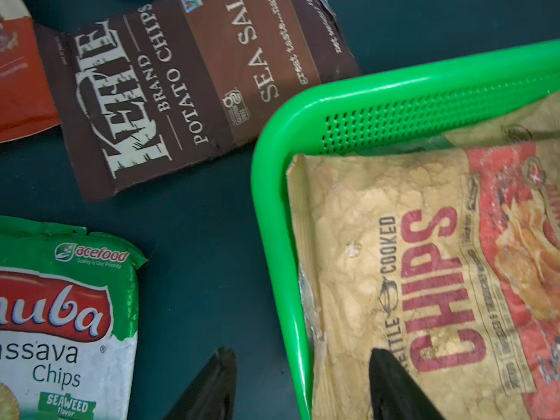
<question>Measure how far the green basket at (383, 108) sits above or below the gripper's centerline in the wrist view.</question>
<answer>Move 0.07 m up.</answer>
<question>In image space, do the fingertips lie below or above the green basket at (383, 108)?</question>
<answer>In the shot, the fingertips are below the green basket at (383, 108).</answer>
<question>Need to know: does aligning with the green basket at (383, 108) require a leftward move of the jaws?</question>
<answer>no</answer>
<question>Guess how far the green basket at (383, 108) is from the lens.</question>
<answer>Somewhere near 0.21 m.</answer>
